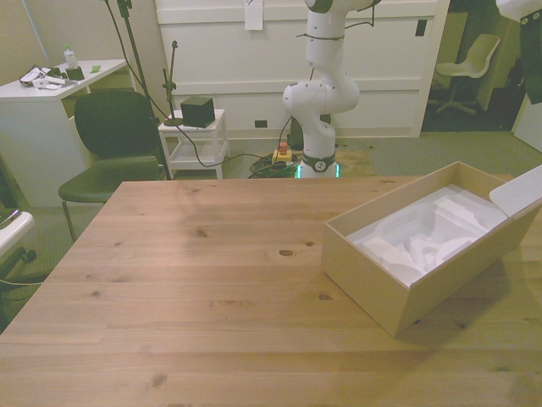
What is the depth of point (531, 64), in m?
0.401
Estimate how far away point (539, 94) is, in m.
0.398
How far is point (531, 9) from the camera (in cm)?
38.5
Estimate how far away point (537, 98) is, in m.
0.400
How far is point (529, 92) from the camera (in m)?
0.407
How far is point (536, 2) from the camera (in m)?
0.374
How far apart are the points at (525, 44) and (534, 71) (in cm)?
3.6
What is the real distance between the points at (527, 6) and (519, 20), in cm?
3.2
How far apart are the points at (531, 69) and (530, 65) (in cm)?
0.5
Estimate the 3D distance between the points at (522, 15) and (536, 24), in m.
0.020
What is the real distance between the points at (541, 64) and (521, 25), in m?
0.056
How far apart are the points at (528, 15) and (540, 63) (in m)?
0.059
